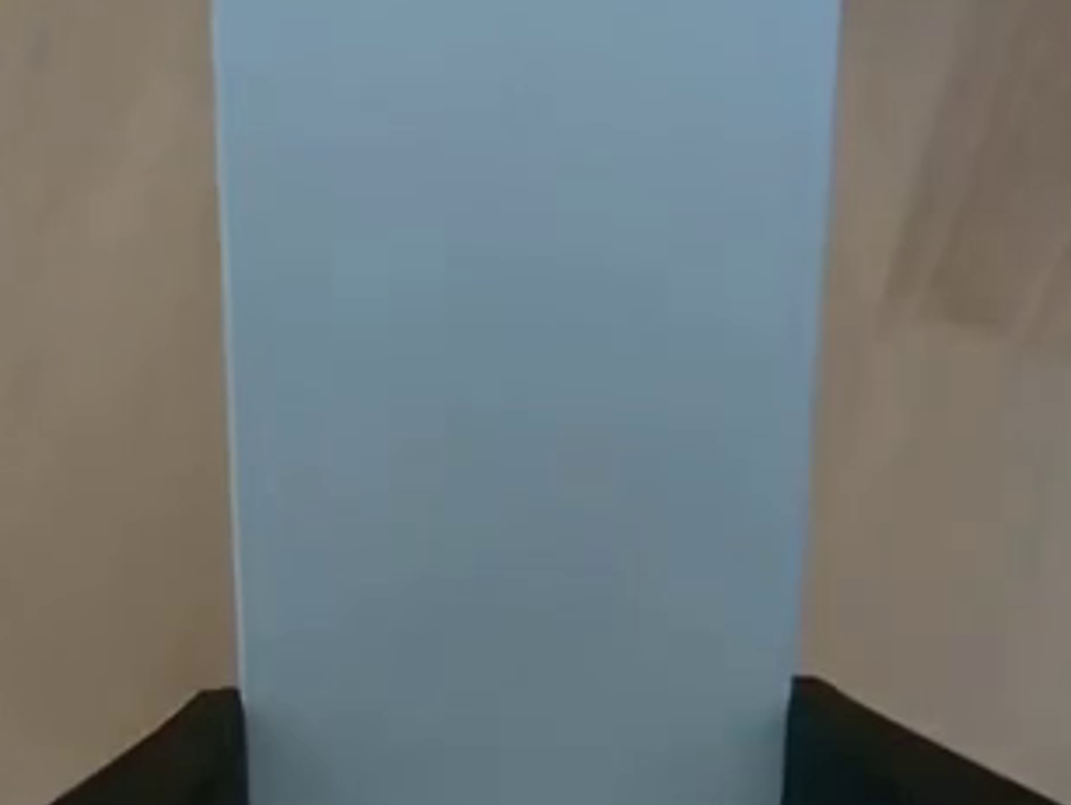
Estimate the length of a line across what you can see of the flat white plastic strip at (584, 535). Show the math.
Actual size ~ 4.9 cm
Edge pixels: (236, 535), (803, 535)
Size in the image = 803 - 236 = 567 px
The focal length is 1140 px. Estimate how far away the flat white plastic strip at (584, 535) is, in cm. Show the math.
Depth = focal length * actual size / size in the image = 1140 * 4.9 / 567 = 9.9 cm
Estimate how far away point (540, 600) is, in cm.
9.9
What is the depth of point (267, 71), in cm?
9.3
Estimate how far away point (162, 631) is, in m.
0.189
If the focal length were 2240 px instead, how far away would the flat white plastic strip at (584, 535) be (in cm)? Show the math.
Depth = focal length * actual size / size in the image = 2240 * 4.9 / 567 = 19.4 cm
